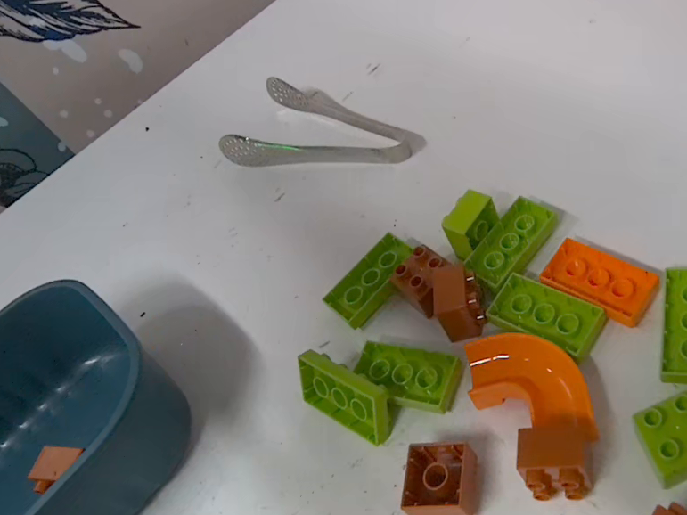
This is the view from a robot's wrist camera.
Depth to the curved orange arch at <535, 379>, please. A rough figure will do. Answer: 31 cm.
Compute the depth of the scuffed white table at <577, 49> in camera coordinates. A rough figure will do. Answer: 47 cm.
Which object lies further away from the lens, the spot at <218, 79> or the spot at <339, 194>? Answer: The spot at <218, 79>.
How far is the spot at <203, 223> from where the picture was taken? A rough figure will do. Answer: 55 cm.
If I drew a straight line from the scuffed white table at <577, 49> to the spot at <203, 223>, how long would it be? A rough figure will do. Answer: 34 cm.
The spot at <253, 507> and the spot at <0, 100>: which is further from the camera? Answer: The spot at <0, 100>.
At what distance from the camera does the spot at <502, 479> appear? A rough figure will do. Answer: 30 cm.
